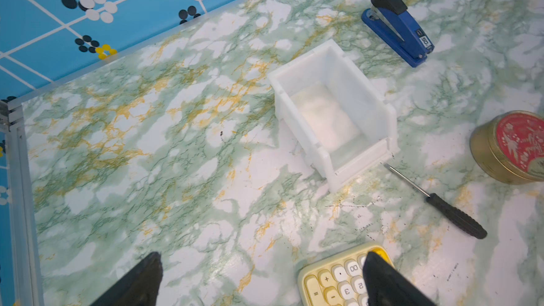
1. would 10 cm of forward travel leave the gripper short of the red-lidded tin seen at 495,144
Yes or no?
yes
2. What forward advance puts the fingertips level with the screwdriver seen at 454,214? Roughly is fine.
15 cm or so.
3. Which direction, left or right, aligns the end effector with the screwdriver seen at 454,214?
The screwdriver seen at 454,214? right.
4. left or right of the jaws: the red-lidded tin seen at 495,144
Right, judging by the image.
